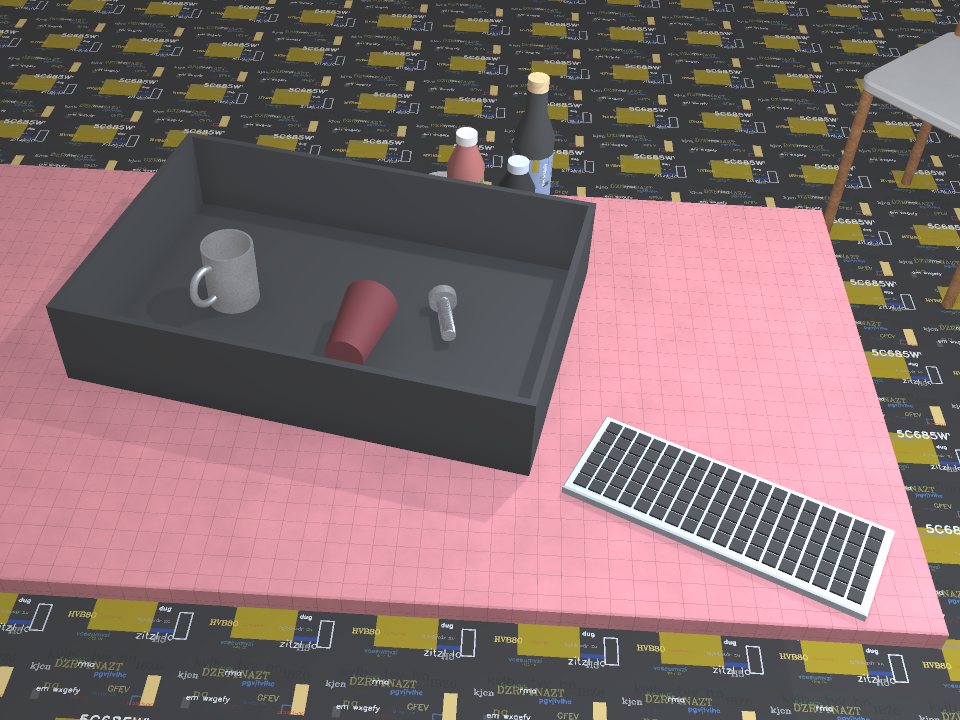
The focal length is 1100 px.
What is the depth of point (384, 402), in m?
1.287
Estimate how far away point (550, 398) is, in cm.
139.6
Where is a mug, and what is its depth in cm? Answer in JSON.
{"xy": [227, 276], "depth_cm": 145.2}
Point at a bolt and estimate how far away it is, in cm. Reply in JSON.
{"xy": [444, 308], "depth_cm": 147.8}
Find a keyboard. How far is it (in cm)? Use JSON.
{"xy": [733, 516], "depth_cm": 125.8}
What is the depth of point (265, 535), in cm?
123.6
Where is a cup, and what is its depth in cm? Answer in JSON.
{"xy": [360, 321], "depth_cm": 139.9}
